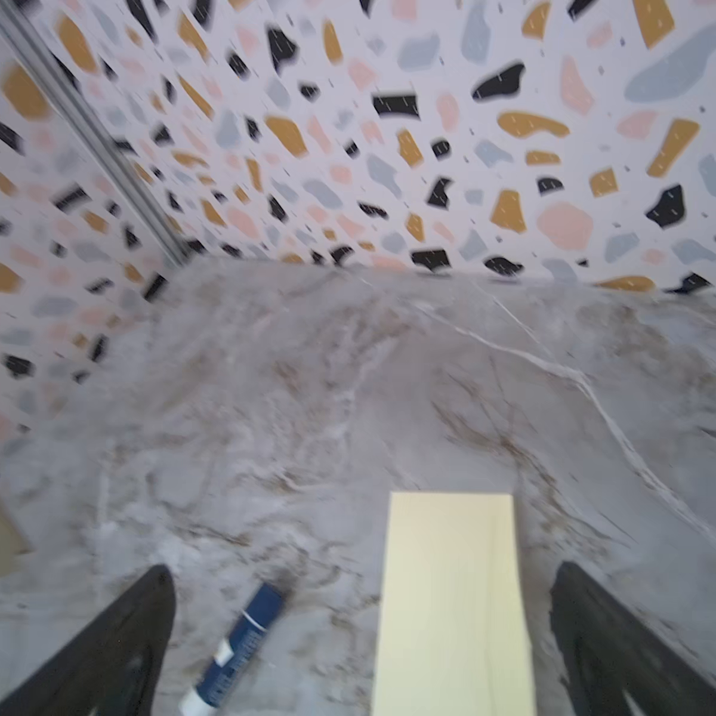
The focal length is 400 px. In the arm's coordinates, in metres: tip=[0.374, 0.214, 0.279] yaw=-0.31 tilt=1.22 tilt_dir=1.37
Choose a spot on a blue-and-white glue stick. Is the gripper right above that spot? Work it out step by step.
Blue-and-white glue stick: at (237, 644)
Spot straight below the gripper: (468, 689)
Error right in the image: about -0.176 m
Error up in the image: about 0.032 m
Image right, in the arm's axes = (cos(yaw), sin(yaw)) = (cos(-0.31), sin(-0.31)) = (0.952, -0.305)
Image up, in the arm's axes = (-sin(yaw), cos(yaw)) = (0.305, 0.952)
Move = error right * image right + error up * image up = -0.176 * (0.952, -0.305) + 0.032 * (0.305, 0.952) = (-0.158, 0.084) m
Goal = tip + move = (0.374, 0.214) + (-0.158, 0.084) = (0.216, 0.298) m
Length of the move = sqrt((-0.158)^2 + 0.084^2) = 0.179 m
Lined up (within 0.02 m)? 0.179 >= 0.02, so no
